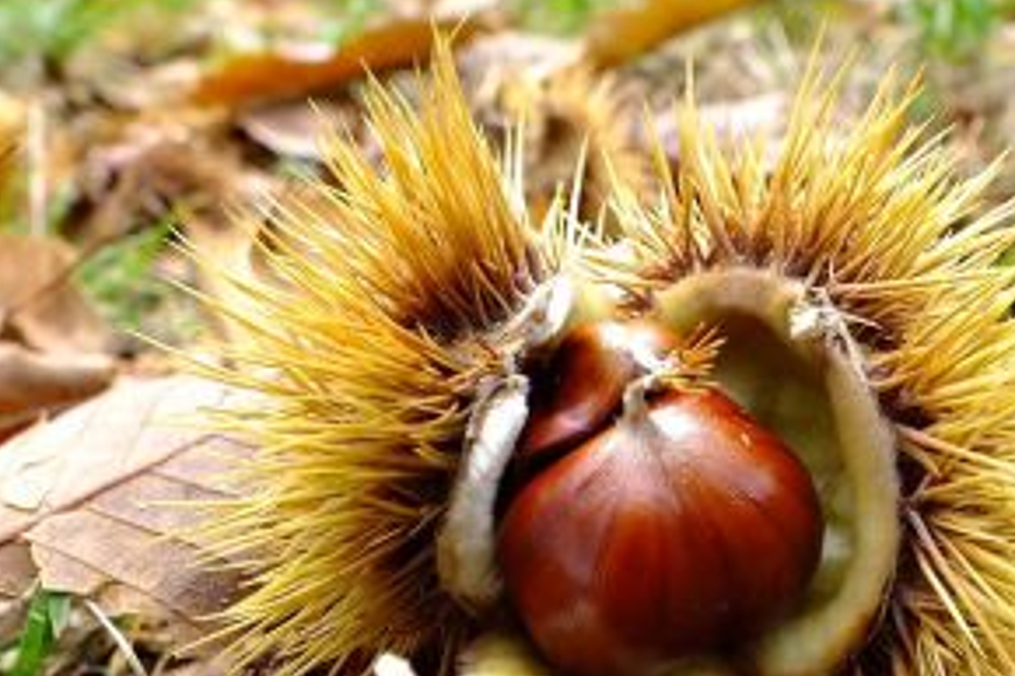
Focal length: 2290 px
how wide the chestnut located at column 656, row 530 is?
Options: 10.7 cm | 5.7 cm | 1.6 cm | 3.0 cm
3.0 cm
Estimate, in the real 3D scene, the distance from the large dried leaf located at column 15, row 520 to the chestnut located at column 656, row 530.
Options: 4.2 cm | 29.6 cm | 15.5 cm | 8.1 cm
8.1 cm
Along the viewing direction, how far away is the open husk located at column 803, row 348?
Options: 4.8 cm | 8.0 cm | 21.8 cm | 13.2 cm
21.8 cm
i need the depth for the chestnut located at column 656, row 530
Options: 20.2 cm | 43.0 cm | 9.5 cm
20.2 cm
